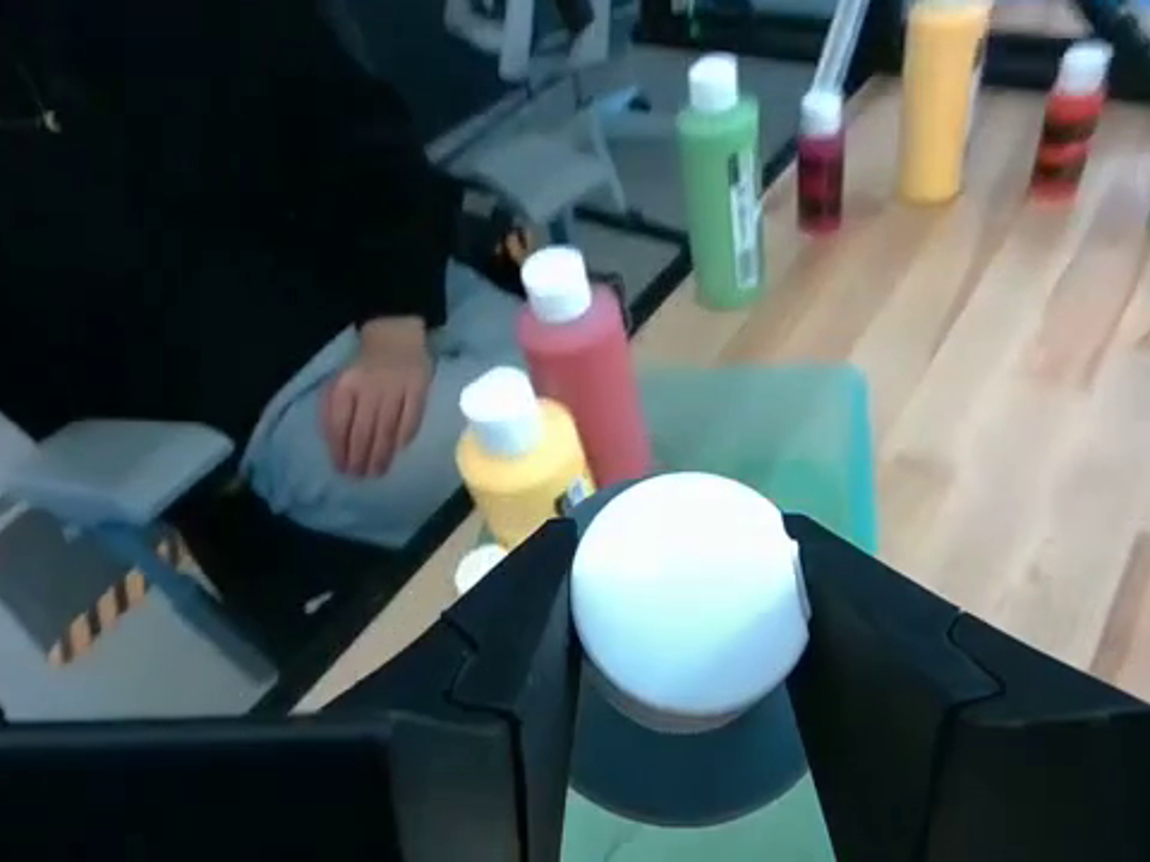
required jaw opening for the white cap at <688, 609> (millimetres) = 25
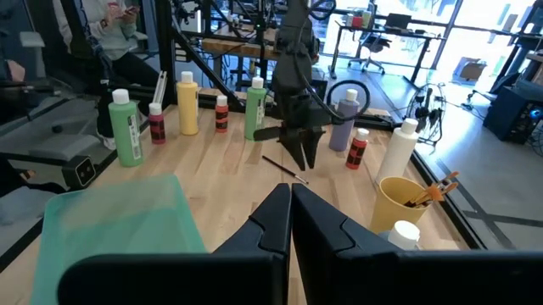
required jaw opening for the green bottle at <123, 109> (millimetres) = 50
